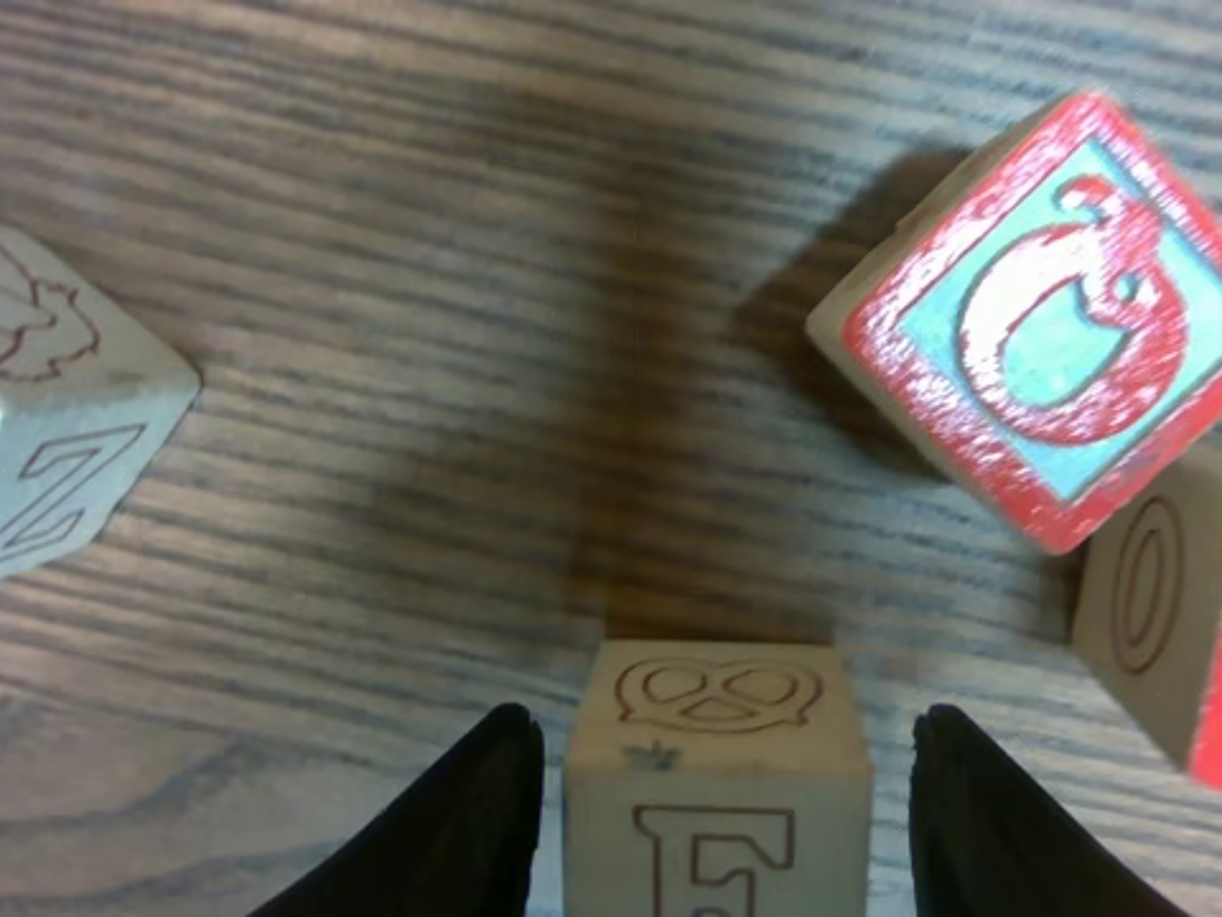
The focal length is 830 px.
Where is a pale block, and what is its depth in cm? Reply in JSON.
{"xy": [716, 760], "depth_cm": 8.0}
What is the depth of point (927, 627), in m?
0.106
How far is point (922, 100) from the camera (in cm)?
9.5
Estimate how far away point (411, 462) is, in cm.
10.4
